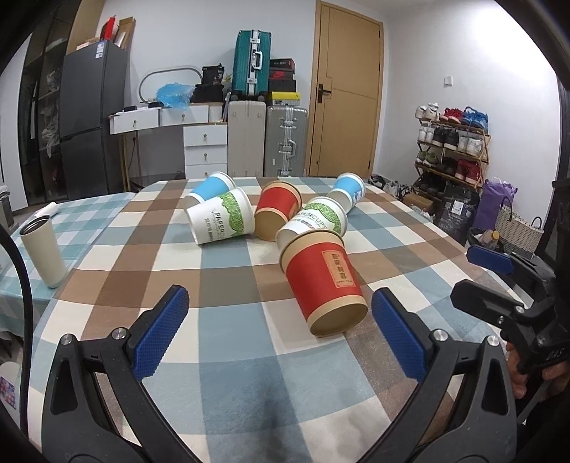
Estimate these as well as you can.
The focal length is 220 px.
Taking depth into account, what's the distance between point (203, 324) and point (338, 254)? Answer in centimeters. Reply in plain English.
The real-world distance between point (203, 324) and point (338, 254) is approximately 14.4 centimetres.
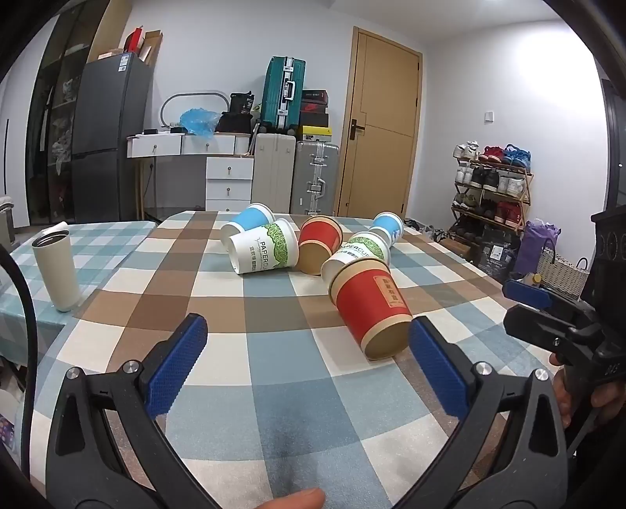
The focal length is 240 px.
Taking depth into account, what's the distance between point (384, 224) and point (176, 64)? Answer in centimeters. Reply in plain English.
The real-world distance between point (384, 224) and point (176, 64) is approximately 231.0 centimetres.
